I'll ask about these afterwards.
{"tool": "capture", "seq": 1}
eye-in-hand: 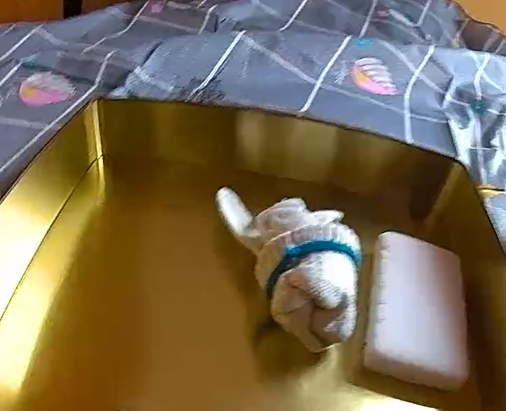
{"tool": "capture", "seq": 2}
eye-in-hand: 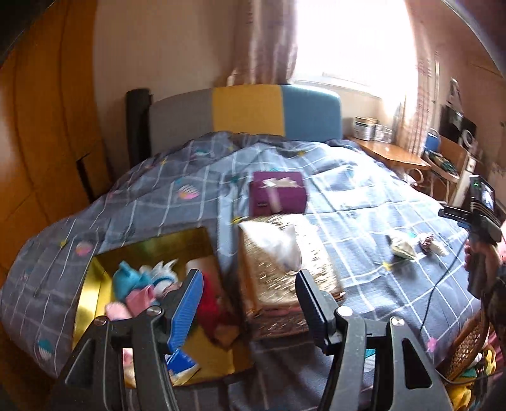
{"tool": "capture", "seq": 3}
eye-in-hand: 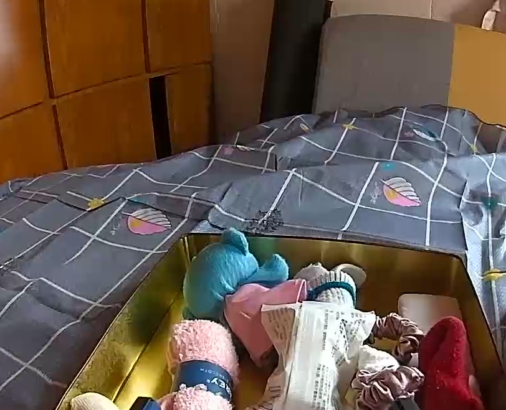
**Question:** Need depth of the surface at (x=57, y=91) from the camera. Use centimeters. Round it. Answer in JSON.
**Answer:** {"result_cm": 87}

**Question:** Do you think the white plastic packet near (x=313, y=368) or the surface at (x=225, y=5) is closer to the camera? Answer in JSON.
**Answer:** {"result": "white plastic packet near (x=313, y=368)"}

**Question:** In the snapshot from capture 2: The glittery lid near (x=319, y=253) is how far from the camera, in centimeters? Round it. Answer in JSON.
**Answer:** {"result_cm": 24}

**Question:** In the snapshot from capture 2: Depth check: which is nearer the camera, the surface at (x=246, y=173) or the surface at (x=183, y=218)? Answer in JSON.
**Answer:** {"result": "surface at (x=183, y=218)"}

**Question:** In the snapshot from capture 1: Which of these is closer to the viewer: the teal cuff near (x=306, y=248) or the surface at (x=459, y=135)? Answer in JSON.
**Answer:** {"result": "teal cuff near (x=306, y=248)"}

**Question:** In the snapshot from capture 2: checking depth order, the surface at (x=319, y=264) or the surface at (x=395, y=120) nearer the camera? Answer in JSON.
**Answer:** {"result": "surface at (x=319, y=264)"}

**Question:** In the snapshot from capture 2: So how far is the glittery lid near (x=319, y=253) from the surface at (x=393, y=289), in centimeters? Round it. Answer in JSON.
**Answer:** {"result_cm": 22}

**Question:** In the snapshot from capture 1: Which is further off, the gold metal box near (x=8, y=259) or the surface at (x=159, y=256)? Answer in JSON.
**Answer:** {"result": "surface at (x=159, y=256)"}

